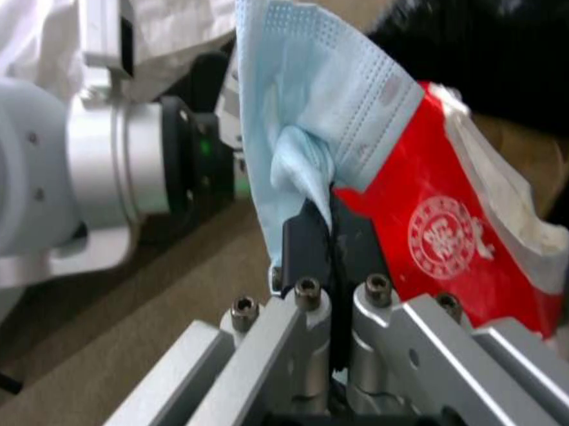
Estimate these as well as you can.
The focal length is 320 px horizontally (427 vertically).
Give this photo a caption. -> A robotic gripper pinches a light blue disposable face mask beside a red packet.
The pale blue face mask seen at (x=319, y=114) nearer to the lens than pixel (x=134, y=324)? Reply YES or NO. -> YES
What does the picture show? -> It shows a gripper's black fingertips holding a crumpled pale blue face mask, with a red and white packet and part of a robot nearby.
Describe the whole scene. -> In the foreground, a metal gripper with black fingertips holds a pale blue face mask. To the right is a red packet with a round white emblem, and to the left is a white and silver robotic arm with a small green light. The background includes a brown surface, white material at the top left and something dark and shiny at the top right.
